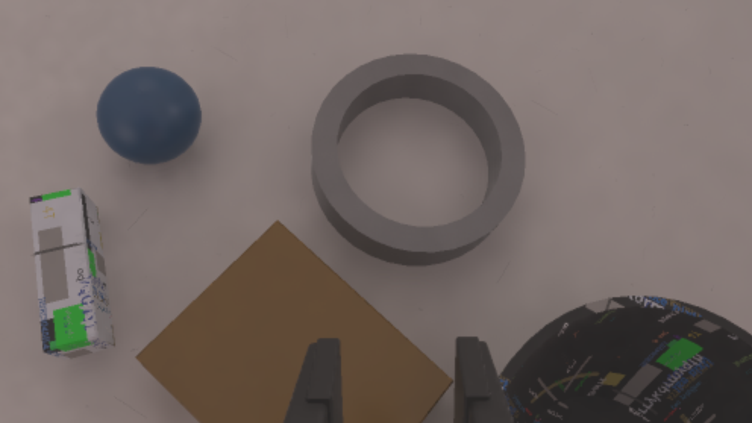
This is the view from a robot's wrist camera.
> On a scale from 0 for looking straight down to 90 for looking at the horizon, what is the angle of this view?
19 degrees
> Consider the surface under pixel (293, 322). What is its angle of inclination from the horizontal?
0 degrees
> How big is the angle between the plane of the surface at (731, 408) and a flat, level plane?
64 degrees
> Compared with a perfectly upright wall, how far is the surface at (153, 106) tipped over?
67 degrees
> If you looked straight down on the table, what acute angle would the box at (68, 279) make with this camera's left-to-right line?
74 degrees
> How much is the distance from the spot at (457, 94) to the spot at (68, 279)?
18.5 cm
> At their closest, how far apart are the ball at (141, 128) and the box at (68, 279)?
2.1 cm
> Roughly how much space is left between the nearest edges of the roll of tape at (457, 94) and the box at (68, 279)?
9.3 cm
